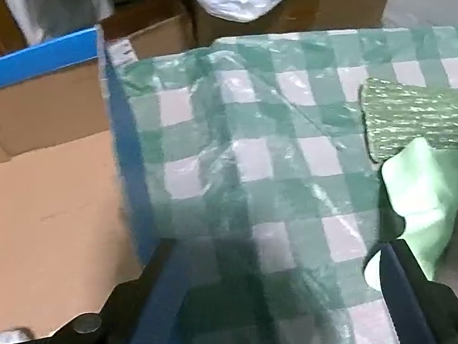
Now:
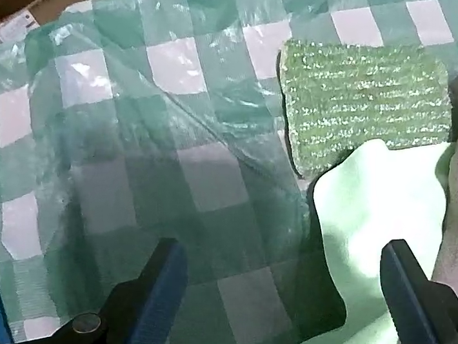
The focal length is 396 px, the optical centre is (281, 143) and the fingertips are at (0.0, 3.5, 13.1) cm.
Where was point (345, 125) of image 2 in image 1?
[402, 132]
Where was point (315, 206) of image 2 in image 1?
[383, 180]
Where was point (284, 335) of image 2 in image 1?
[363, 257]
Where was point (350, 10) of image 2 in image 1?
[405, 62]
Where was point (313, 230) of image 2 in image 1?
[382, 194]
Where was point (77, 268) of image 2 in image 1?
[230, 202]
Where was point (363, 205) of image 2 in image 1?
[414, 182]
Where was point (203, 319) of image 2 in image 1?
[312, 241]
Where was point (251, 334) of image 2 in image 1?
[342, 254]
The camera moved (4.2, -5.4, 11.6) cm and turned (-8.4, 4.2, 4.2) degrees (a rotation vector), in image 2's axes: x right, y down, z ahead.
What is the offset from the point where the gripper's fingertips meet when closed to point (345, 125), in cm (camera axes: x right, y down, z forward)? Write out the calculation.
In image 1: (402, 132)
Lens distortion: small
Corrected for the turn = (402, 132) rotated by (8.4, -4.2, -4.2) degrees = (369, 66)
Parallax in y = 66 - 125 = -59 px
Pixels from centre = 66 - 143 = -77 px
Depth = (focal length * move down - pixels from centre * move ahead) / parallax = (396 * (-5.4) - (-77) * 11.6) / (-59) = (-2138.4 - (-893.2)) / (-59) = -1245.2 / (-59) = 21.1 cm
Right of the camera = (x - centre x) * depth / focal length = (345 - 281) * 21.1 / 396 = 3.4 cm
Down from the camera = (y - centre y) * depth / focal length = (125 - 143) * 21.1 / 396 = -1.0 cm
From the fingertips = (right, down, depth) - fingertips = (3.4, -1.0, 21.1) - (0.0, 3.5, 13.1) = (3.4, -4.5, 8.0) cm
Between the fingers? no
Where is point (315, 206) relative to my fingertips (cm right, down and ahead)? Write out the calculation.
In image 1: (383, 180)
Lens distortion: small
Corrected for the turn = (383, 180) rotated by (8.4, -4.2, -4.2) degrees = (353, 115)
Parallax in y = 115 - 206 = -91 px
Pixels from centre = 115 - 143 = -28 px
Depth = (focal length * move down - pixels from centre * move ahead) / parallax = (396 * (-5.4) - (-28) * 11.6) / (-91) = (-2138.4 - (-324.8)) / (-91) = -1813.6 / (-91) = 19.9 cm
Right of the camera = (x - centre x) * depth / focal length = (315 - 281) * 19.9 / 396 = 1.7 cm
Down from the camera = (y - centre y) * depth / focal length = (206 - 143) * 19.9 / 396 = 3.2 cm
From the fingertips = (right, down, depth) - fingertips = (1.7, 3.2, 19.9) - (0.0, 3.5, 13.1) = (1.7, -0.3, 6.8) cm
Between the fingers? no
